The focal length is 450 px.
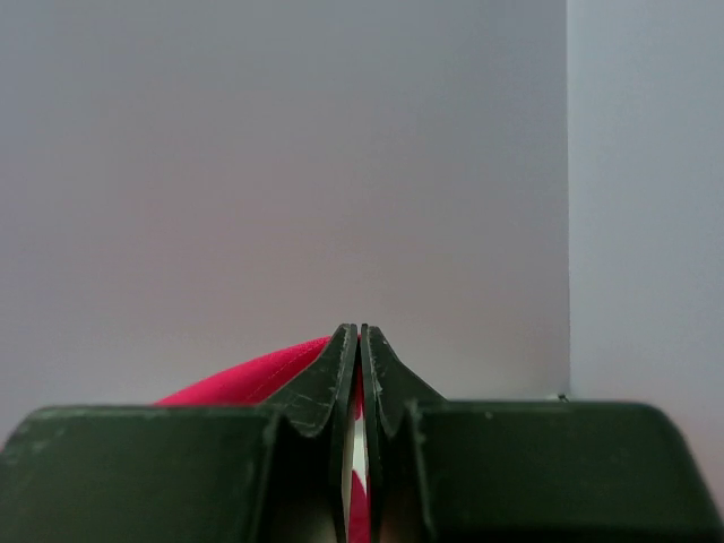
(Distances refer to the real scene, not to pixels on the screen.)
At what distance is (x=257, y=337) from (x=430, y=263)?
34.4cm

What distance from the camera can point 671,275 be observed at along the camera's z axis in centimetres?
49.5

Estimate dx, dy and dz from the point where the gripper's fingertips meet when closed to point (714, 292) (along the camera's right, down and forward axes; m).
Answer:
(0.350, 0.002, 0.283)

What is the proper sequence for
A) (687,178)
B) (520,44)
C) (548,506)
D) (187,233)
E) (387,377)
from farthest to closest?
1. (187,233)
2. (520,44)
3. (687,178)
4. (387,377)
5. (548,506)

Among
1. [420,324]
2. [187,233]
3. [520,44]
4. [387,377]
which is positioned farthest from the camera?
[420,324]

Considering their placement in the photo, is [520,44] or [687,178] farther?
[520,44]

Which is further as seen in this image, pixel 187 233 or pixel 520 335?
pixel 520 335

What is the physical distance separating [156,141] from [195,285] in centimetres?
24.6

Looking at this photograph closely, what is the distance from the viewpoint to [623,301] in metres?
0.61

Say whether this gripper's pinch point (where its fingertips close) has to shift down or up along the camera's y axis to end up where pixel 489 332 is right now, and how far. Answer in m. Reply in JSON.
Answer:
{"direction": "down", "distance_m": 0.095}

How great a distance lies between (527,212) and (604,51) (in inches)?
10.06

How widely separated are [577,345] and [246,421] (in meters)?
0.89

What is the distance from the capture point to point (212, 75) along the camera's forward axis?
2.039ft

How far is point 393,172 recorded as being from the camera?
0.69 m

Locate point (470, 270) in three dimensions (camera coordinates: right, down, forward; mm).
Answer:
(193, 2, 769)

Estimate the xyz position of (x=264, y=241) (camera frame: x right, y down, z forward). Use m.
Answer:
(-0.155, -0.047, 0.738)

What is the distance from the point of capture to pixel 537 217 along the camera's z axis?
2.385 ft

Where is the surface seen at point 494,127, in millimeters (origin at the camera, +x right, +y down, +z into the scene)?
(204, -212, 661)

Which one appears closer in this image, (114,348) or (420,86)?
(420,86)

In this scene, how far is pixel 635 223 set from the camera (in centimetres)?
54.4

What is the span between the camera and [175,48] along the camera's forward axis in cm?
60.5

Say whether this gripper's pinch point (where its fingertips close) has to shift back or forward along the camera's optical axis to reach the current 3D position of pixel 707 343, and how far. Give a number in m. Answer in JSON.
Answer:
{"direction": "forward", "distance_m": 0.311}

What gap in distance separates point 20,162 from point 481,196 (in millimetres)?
713

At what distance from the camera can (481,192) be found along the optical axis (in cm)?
70.7

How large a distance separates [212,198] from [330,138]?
21.1 centimetres

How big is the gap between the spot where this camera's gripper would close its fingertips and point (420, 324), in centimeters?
68.2

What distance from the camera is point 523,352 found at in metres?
0.85
